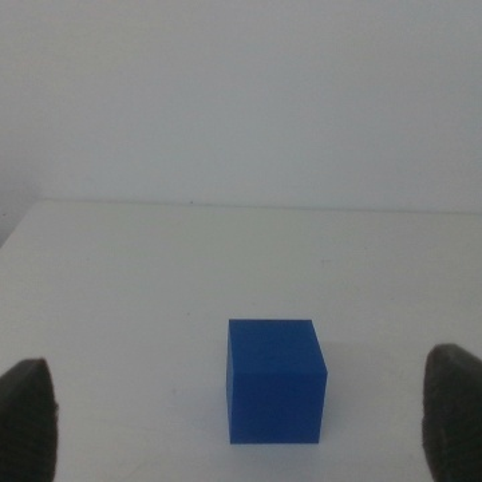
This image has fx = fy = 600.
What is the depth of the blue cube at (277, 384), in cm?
33.7
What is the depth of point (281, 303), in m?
0.484
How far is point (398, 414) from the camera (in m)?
0.372
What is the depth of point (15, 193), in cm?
65.7
